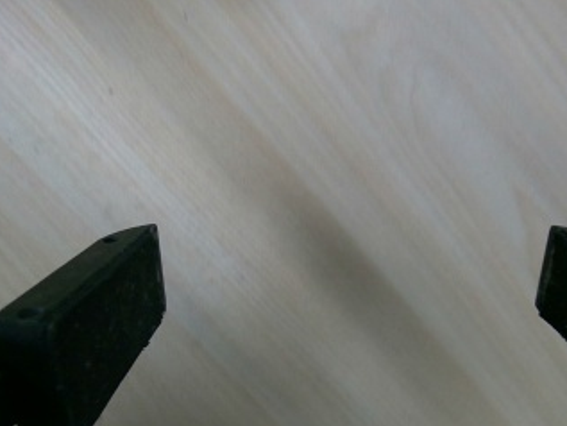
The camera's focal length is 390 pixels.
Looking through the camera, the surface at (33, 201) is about 0.17 m away.
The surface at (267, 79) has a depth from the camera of 0.16 m.
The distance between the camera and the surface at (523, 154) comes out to 0.16 m.
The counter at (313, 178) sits 0.17 m from the camera.
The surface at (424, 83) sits 0.16 m from the camera.
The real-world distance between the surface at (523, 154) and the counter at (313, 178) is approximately 0.09 m.
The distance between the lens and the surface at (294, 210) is 0.17 m.
